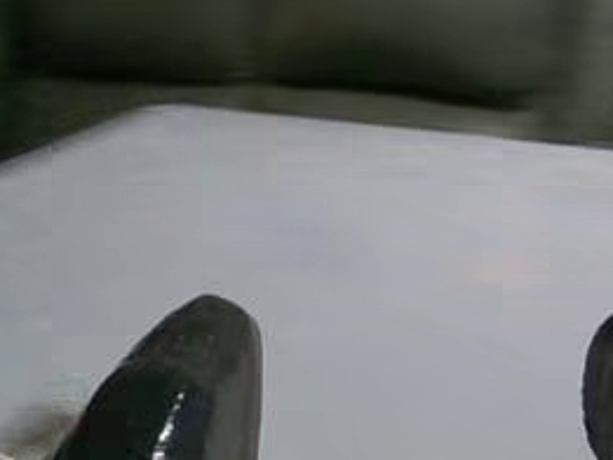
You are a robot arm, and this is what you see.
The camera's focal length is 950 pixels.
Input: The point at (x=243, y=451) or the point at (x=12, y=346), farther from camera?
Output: point at (x=12, y=346)
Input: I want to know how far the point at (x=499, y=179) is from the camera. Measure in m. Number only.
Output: 0.836
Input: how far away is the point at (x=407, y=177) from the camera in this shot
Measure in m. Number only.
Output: 0.834
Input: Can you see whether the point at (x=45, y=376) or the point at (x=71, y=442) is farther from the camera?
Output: point at (x=45, y=376)
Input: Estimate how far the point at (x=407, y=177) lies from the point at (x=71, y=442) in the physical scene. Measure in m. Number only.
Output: 0.774
